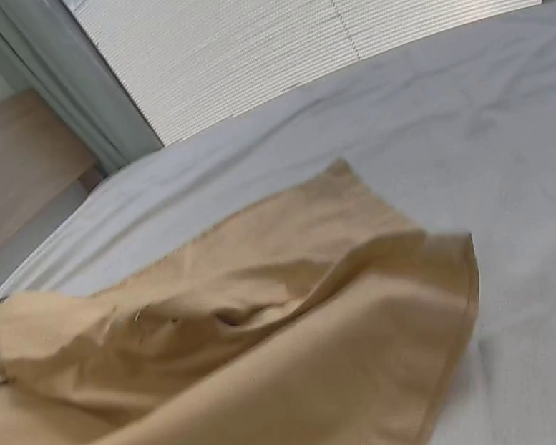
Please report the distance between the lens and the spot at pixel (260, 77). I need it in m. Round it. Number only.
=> 1.19
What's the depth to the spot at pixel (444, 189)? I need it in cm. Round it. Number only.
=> 30
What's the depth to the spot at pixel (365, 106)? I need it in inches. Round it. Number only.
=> 23
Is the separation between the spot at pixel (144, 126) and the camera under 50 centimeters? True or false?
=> False.
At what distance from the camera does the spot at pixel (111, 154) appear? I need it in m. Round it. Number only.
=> 1.32
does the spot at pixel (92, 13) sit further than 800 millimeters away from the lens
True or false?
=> True.
